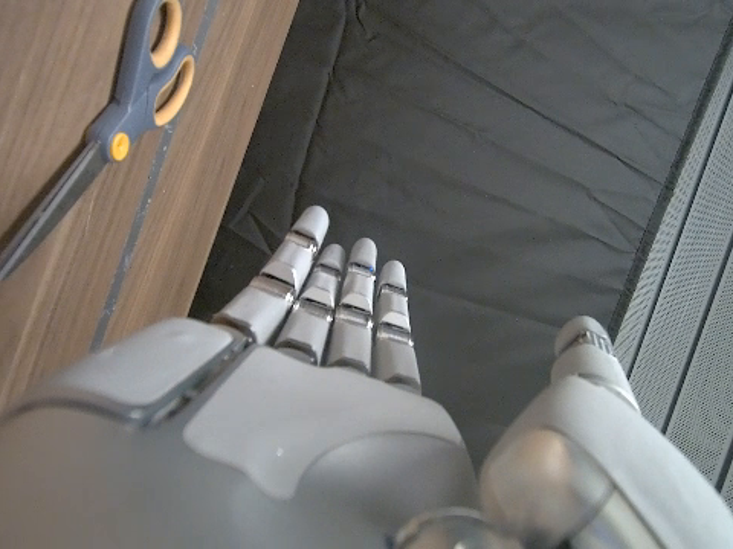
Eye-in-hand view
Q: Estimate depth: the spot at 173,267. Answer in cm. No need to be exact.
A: 44 centimeters
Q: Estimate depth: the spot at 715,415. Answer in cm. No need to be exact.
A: 103 centimeters
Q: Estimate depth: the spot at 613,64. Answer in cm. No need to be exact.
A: 67 centimeters
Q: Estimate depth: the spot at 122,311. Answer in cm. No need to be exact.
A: 35 centimeters
